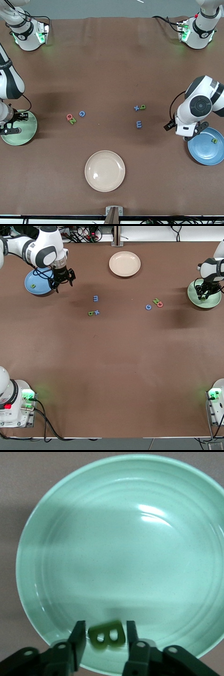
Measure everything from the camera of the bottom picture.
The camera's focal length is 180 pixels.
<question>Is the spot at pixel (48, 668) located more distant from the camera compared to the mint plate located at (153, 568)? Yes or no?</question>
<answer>no</answer>
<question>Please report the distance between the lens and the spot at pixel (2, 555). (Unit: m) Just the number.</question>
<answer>0.173</answer>
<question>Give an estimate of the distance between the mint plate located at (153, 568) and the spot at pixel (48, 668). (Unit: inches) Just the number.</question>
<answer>4.4</answer>
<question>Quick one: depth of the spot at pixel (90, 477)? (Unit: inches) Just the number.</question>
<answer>5.3</answer>
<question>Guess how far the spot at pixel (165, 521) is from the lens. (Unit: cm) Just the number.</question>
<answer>15.2</answer>
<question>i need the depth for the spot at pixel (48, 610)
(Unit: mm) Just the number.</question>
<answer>173</answer>
